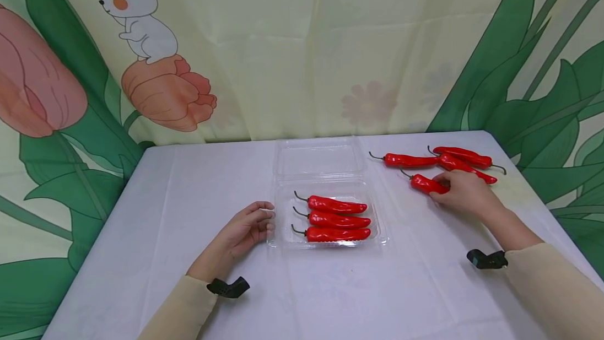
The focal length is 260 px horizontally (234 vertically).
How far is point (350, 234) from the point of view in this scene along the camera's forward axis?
0.525m

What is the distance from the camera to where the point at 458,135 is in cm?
73.3

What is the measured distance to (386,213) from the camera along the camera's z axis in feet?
1.937

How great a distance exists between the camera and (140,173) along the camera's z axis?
70.7 cm

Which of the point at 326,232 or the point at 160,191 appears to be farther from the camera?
the point at 160,191

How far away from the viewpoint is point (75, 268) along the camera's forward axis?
54.0cm

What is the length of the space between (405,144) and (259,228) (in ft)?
1.516

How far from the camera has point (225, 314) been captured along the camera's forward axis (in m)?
0.469

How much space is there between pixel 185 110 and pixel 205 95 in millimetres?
70

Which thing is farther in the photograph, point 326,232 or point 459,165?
point 459,165

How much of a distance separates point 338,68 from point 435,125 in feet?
1.184

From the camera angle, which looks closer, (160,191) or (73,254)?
(73,254)

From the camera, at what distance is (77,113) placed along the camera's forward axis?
1.801ft

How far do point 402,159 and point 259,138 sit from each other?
0.402 metres

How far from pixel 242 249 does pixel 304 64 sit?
17.96 inches

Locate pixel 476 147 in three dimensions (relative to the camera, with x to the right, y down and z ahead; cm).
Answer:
(45.7, -6.5, 68.5)

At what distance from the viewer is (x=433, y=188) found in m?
0.594

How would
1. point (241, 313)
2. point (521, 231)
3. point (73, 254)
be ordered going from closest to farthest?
point (521, 231) < point (241, 313) < point (73, 254)

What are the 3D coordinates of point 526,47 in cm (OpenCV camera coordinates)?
(47.1, -28.4, 54.0)

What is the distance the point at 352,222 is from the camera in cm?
53.3

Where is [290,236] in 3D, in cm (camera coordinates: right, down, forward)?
(-2.5, 15.9, 56.2)

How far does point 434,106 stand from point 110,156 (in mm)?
873

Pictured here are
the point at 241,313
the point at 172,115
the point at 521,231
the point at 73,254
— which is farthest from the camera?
the point at 172,115
